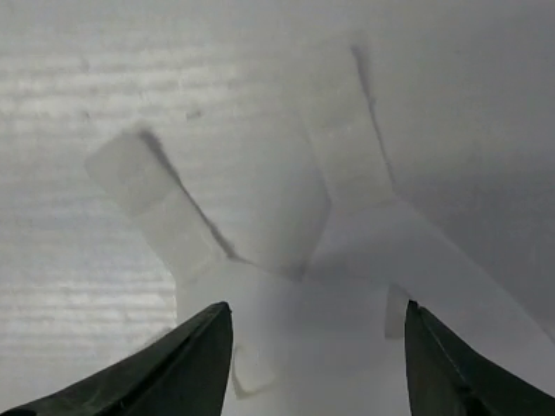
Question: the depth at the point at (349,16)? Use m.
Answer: 0.150 meters.

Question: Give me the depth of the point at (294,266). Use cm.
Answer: 16.7 centimeters.

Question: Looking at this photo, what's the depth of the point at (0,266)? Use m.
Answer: 0.179 meters.

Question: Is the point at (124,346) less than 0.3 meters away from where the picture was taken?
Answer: Yes.

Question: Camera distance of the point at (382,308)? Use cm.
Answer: 16.7 centimeters.

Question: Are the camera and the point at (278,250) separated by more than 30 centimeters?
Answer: No.

